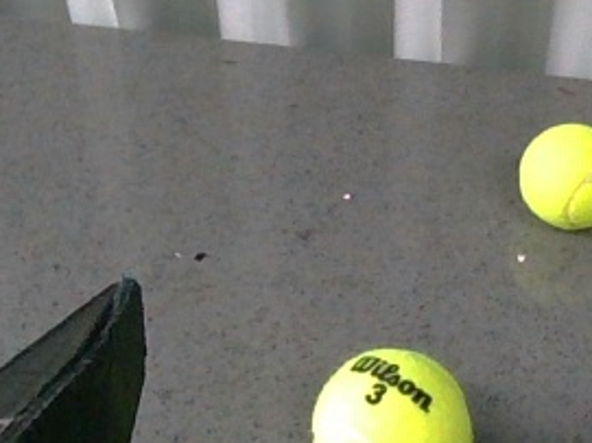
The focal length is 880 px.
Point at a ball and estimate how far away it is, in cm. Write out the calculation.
Position in the image: (394, 428)
Opposite edges: (313, 432), (472, 432)
Apparent size = 472 - 313 = 159 px
True size: about 6.6 cm
Depth = focal length * true size / apparent size = 880 * 6.6 / 159 = 36.5 cm
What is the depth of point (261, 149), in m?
0.62
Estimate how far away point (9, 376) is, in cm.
8.0
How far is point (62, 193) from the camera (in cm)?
57.0
